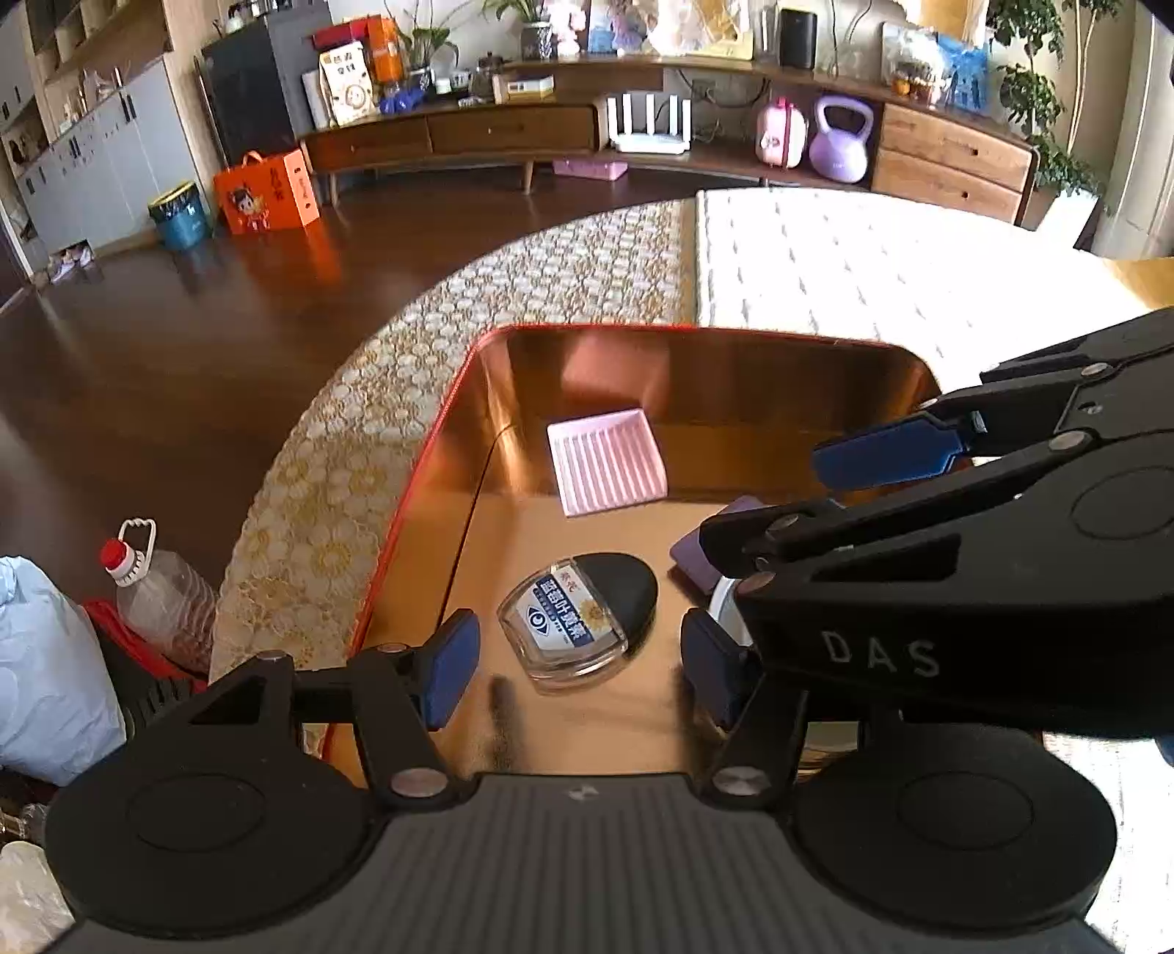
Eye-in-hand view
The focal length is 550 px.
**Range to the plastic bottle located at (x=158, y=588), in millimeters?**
571 mm

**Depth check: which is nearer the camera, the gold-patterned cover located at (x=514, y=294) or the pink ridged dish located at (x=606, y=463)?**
the pink ridged dish

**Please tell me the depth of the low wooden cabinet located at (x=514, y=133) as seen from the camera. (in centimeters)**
147.5 cm

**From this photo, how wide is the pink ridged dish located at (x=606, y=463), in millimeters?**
45 mm

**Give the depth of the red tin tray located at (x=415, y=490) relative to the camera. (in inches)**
6.5 in

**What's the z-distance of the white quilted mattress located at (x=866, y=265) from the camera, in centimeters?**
35.4 cm

